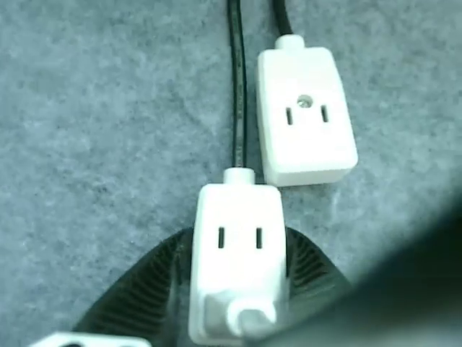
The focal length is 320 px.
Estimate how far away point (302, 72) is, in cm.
10.6
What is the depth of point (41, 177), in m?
0.129
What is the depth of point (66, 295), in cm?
12.3
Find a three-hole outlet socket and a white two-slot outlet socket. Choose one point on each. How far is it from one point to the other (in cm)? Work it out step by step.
Three-hole outlet socket: pixel (306, 127), depth ~ 10.0 cm
White two-slot outlet socket: pixel (237, 216), depth ~ 9.8 cm
Difference in the image plane ~ 3.4 cm
Depth difference = 10.0 - 9.8 = 0.2 cm
Total distance = sqrt(difference in the image plane**2 + depth difference**2) = sqrt(3.4**2 + 0.2**2) = 3.4 cm
